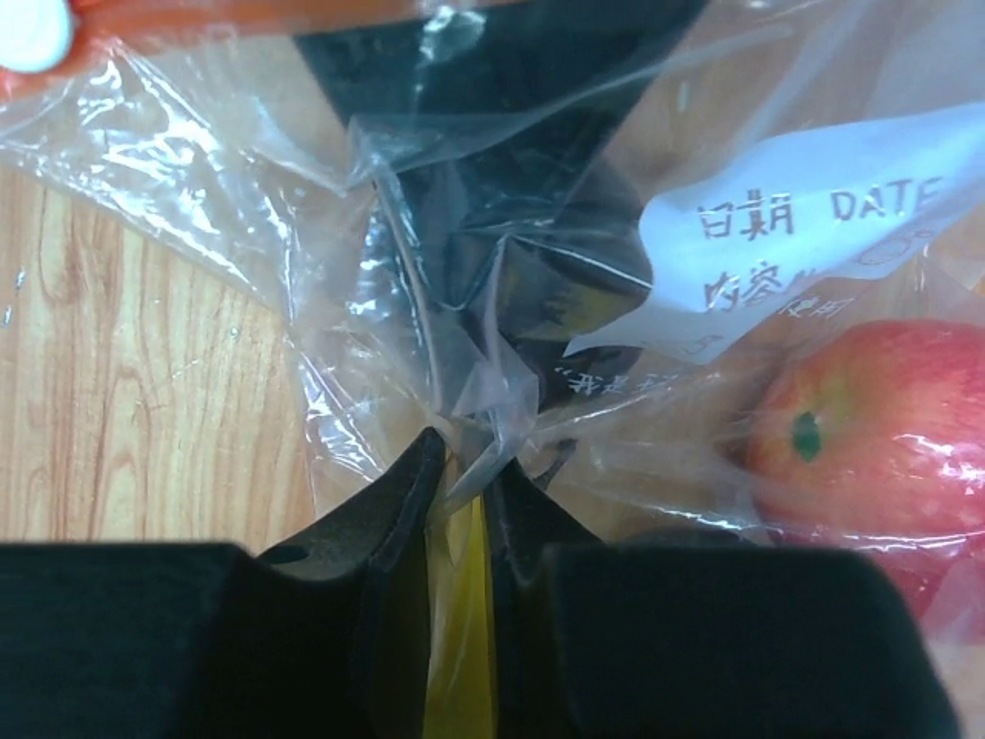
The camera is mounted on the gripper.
Flicking between left and right images of a stereo camera here, which would appear to jump less: the apple at (867, 453) or the white label at (842, 200)?
The apple
Would the apple at (867, 453) appear on the right or left if this photo were shown unmirrored?
Right
